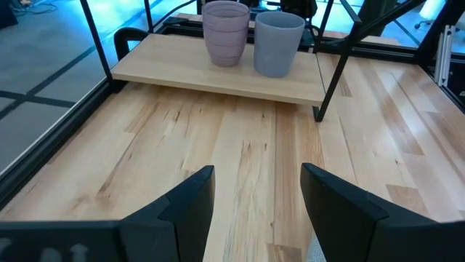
Could you work out how far sideways the hand must move to line up with the shelf board at column 168, row 62? Answer: It's 14.5 cm to the left.
The blue-grey mug at column 272, row 28 vs the purple mug at column 225, row 14, closer to tool tip? Answer: Nearer: the blue-grey mug
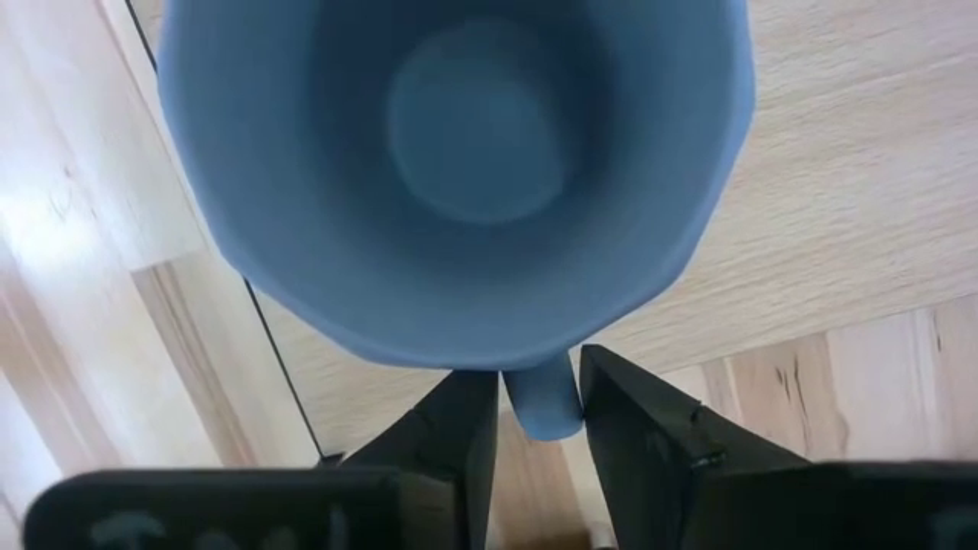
Could you work out how far sideways the hand must move to line up with the blue-grey mug? Answer: It's 2.0 cm to the left.
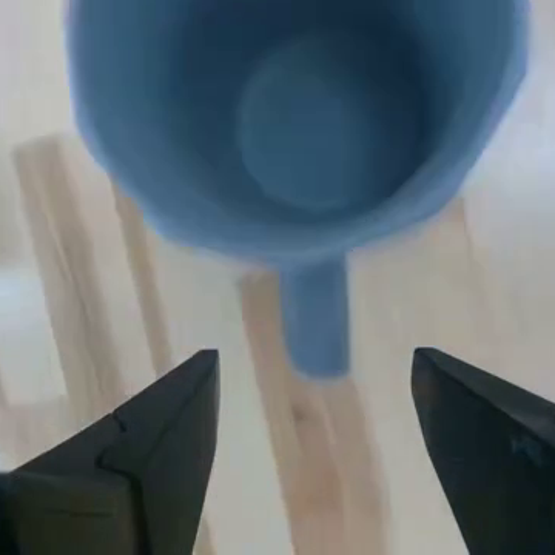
Could you work out how far sideways the hand must move to line up with the blue-grey mug? Answer: It's 0.3 cm to the left.
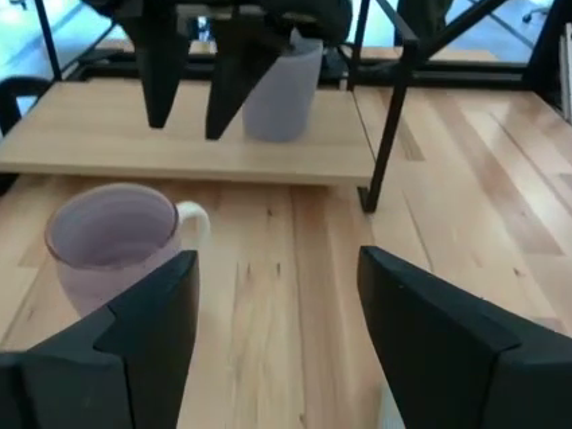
Could you work out how far sideways the hand must move to line up with the half-hidden purple mug? Answer: It's 10.1 cm to the left.
